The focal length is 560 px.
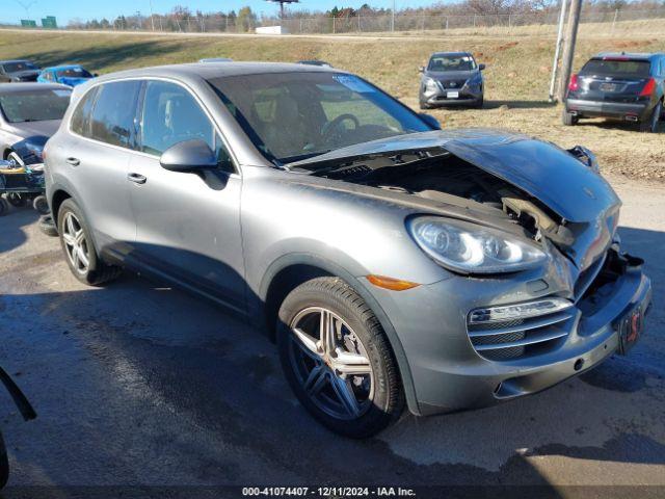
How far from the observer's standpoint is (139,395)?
3320 millimetres

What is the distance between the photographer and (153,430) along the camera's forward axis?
9.84ft

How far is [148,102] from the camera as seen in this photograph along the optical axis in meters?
3.89

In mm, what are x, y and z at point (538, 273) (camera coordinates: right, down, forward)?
(870, 103, 2354)

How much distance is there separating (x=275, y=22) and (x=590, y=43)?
43.3 m

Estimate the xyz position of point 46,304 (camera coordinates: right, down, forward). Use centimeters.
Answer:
(-239, 46, 466)

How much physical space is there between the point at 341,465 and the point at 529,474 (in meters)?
0.88

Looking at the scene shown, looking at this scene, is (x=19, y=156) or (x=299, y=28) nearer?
(x=19, y=156)

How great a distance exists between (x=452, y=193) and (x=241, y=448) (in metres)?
1.72

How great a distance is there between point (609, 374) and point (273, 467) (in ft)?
6.76

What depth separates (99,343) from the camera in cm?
396

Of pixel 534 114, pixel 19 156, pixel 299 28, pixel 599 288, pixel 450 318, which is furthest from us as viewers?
pixel 299 28

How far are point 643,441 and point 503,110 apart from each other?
1397cm

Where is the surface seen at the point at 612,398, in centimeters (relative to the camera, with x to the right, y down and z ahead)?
(156, 83, 312)

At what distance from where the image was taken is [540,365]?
2.31 meters

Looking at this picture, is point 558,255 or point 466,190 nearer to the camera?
point 558,255

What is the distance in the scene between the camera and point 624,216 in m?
6.25

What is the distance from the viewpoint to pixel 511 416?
9.89ft

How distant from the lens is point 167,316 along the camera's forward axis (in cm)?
433

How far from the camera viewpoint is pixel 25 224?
721 cm

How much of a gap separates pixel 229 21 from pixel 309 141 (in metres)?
74.1

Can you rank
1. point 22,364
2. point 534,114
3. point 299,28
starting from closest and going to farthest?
point 22,364 → point 534,114 → point 299,28

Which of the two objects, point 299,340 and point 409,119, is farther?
point 409,119
